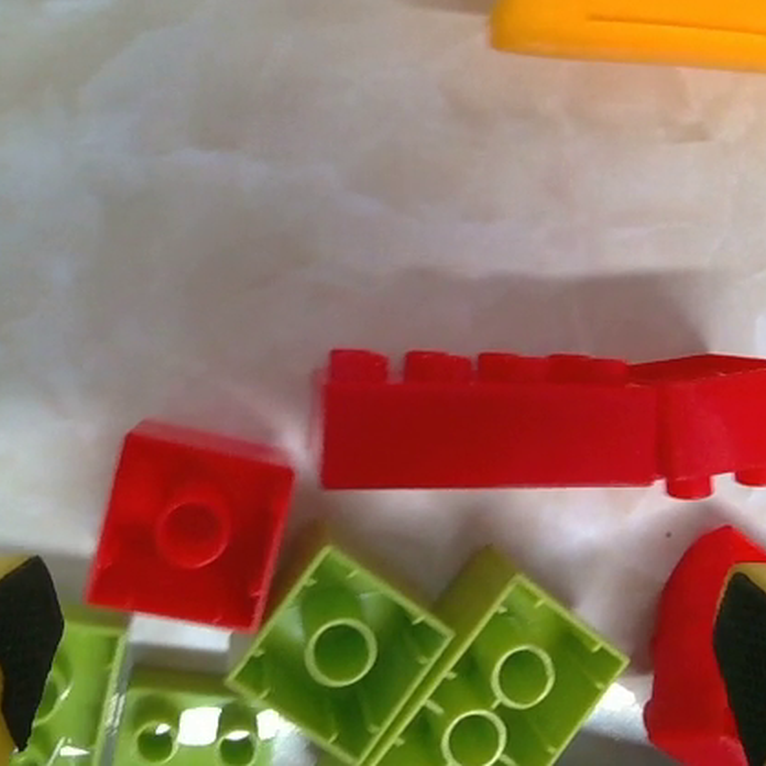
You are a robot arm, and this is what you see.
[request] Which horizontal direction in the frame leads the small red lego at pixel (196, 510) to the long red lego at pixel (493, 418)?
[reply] right
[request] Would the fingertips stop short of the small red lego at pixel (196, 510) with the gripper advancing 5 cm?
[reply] no
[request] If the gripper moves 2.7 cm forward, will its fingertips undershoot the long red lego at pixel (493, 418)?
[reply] yes
